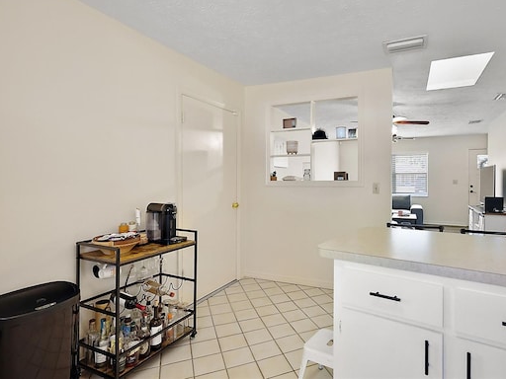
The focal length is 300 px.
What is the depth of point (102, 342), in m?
1.80
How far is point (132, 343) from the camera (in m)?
1.86
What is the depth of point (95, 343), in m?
1.85
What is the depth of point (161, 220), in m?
2.20
